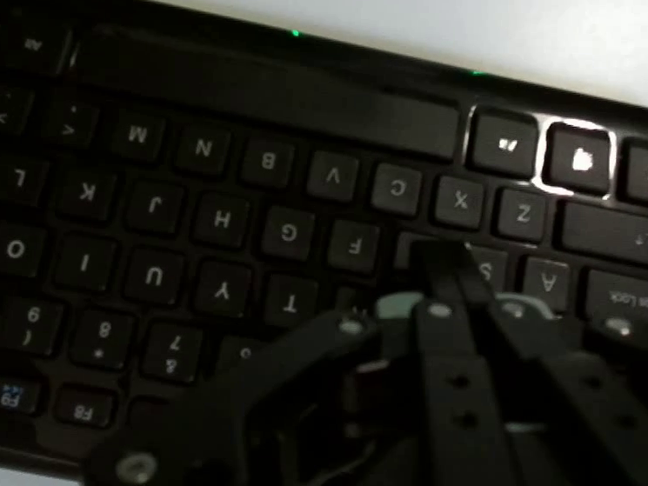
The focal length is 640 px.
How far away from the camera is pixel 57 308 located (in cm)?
17.0

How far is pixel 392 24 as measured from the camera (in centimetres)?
20.8

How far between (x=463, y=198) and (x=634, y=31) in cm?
9.2

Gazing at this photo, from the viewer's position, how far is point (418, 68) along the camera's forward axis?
0.636 feet

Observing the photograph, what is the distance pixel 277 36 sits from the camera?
0.192 meters

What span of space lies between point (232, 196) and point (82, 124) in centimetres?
4.7

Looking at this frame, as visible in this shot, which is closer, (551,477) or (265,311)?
(551,477)

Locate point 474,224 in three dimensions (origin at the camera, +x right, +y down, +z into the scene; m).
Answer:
(0.043, -0.005, 0.183)

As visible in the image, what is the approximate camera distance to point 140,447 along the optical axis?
0.090 m

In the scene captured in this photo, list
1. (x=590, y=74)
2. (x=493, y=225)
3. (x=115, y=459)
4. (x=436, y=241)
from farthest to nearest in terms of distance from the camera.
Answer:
(x=590, y=74)
(x=493, y=225)
(x=436, y=241)
(x=115, y=459)

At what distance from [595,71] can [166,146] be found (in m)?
0.142

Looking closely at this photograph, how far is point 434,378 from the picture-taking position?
3.91 inches

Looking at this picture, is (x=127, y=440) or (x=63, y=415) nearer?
(x=127, y=440)

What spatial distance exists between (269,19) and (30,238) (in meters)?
0.100

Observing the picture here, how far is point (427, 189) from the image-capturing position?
186 millimetres

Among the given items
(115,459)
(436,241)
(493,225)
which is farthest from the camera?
(493,225)

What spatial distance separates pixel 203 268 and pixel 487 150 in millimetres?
89

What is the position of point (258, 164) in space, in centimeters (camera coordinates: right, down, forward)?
(-1.9, -2.2, 18.1)

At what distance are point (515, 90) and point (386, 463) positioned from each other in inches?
5.49

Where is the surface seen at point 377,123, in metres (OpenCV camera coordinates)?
(0.016, -0.035, 0.186)

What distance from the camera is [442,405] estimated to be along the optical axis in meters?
0.093

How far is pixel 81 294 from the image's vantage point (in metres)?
0.174
